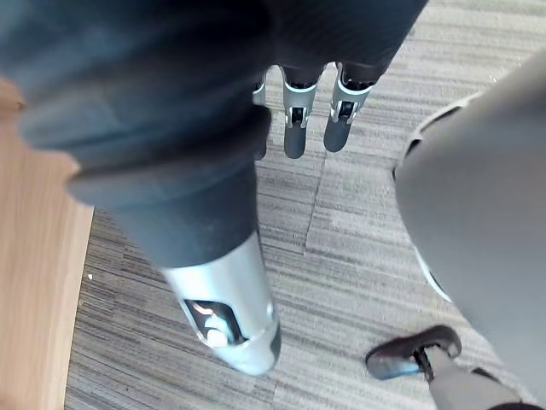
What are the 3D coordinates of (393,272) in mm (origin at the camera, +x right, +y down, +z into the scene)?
(261, 116, 529)

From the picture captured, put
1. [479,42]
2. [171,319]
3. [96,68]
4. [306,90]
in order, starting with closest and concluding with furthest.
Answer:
[96,68], [306,90], [479,42], [171,319]

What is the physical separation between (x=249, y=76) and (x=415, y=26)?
676 millimetres

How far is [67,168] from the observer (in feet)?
2.174

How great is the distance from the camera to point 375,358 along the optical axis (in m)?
0.526

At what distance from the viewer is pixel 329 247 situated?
1.837 ft

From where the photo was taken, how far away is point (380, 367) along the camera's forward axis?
51.9 centimetres

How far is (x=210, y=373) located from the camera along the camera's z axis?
63.2 cm

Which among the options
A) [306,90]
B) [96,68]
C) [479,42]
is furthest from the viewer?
[479,42]

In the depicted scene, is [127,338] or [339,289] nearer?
[339,289]

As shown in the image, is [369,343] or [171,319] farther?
[171,319]

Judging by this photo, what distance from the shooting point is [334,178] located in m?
0.558

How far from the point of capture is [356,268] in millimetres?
546

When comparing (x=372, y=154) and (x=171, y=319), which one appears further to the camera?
(x=171, y=319)

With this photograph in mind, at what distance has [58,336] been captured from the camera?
2.295 feet

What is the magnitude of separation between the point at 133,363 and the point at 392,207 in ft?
2.478

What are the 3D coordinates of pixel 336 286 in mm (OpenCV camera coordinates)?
(152, 154, 556)

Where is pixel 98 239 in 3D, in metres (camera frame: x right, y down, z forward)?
(-0.468, 0.068, 0.722)

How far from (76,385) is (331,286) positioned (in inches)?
31.02

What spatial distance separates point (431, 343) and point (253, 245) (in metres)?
0.583

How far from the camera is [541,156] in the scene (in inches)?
5.20

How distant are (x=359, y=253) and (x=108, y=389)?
76.7 cm

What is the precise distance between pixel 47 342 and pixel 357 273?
0.814m
